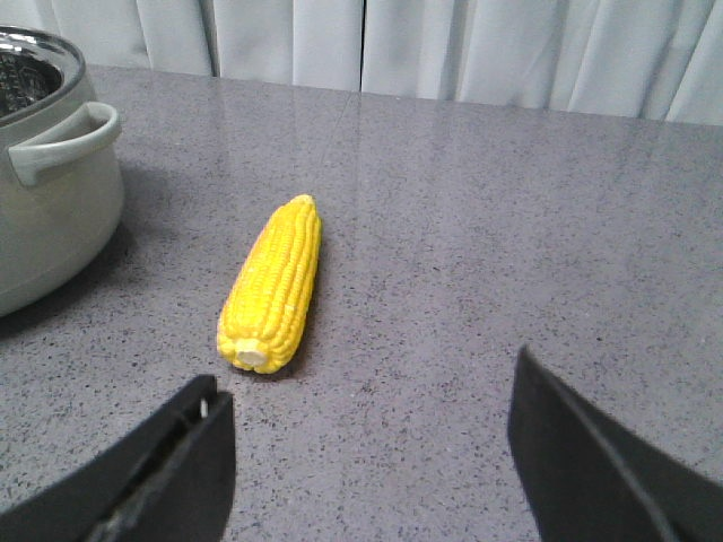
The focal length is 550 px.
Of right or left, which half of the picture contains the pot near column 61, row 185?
Left
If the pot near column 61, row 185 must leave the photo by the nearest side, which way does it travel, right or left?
Left
